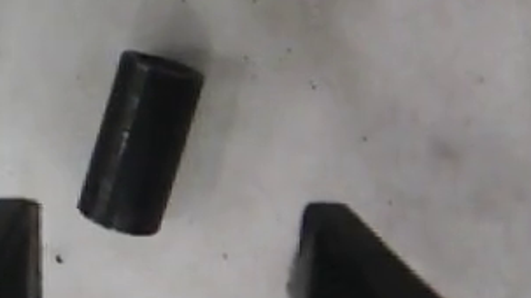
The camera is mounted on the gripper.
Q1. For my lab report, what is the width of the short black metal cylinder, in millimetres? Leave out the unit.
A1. 18

